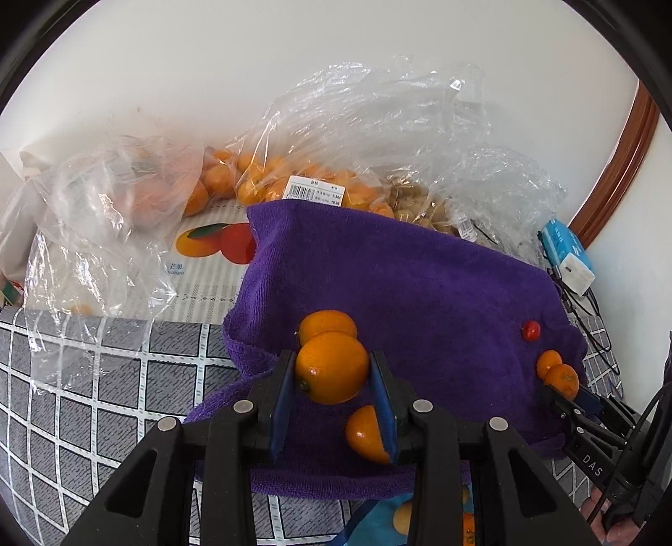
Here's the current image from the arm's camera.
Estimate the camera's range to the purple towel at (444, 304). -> about 21.8 cm
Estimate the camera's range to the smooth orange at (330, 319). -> about 15.3 cm
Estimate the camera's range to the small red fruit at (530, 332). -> about 20.4 cm
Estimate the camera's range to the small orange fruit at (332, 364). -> about 10.2 cm
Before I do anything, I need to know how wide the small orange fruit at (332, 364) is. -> about 3.2 cm
